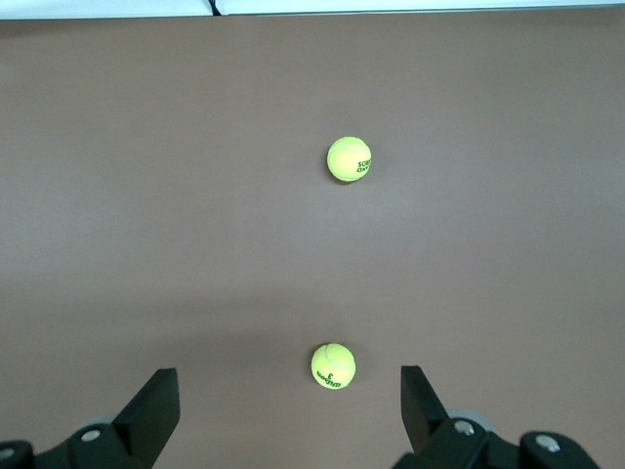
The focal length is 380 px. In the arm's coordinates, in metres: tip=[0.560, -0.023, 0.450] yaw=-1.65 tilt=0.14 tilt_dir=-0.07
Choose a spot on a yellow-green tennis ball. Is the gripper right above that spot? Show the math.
Yellow-green tennis ball: at (333, 365)
Spot straight below the gripper: (306, 279)
Error right in the picture ≈ 0.039 m
Error up in the picture ≈ -0.119 m
Picture right, in the arm's axes = (cos(yaw), sin(yaw)) = (cos(-1.65), sin(-1.65)) = (-0.079, -0.997)
Picture up, in the arm's axes = (-sin(yaw), cos(yaw)) = (0.997, -0.079)
Move = error right × picture right + error up × picture up = 0.039 × (-0.079, -0.997) + (-0.119) × (0.997, -0.079) = (-0.122, -0.029) m
Target = tip + move = (0.560, -0.023) + (-0.122, -0.029) = (0.438, -0.052) m
Length of the move = √((-0.122)² + (-0.029)²) = 0.125 m
Lined up (within 0.02 m)? 0.125 ≥ 0.02, so no
